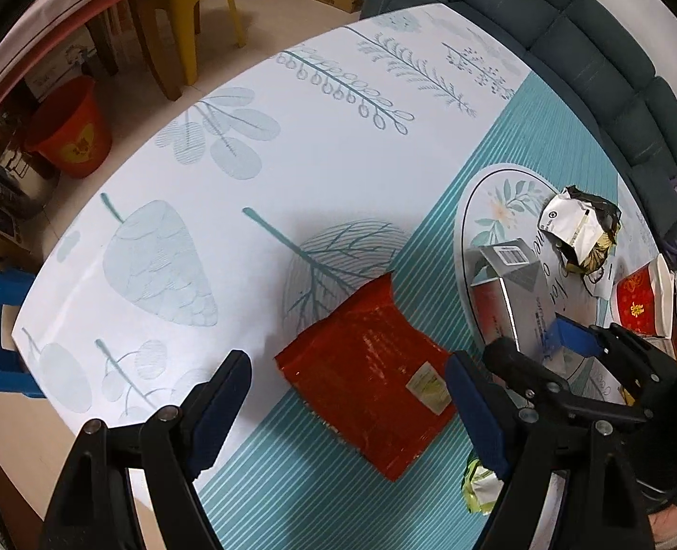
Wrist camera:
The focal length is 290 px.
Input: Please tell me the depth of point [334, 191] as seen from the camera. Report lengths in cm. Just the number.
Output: 17.3
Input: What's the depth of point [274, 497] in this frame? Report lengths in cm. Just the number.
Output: 12.7
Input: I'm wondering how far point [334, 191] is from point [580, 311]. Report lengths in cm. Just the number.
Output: 24.6
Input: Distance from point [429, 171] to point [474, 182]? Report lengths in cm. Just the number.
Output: 4.1
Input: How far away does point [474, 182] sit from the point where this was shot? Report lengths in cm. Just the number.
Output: 20.1
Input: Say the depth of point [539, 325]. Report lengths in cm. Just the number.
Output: 14.4
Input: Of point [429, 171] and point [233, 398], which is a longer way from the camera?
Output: point [429, 171]
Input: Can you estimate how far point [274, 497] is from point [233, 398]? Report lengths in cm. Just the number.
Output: 8.5
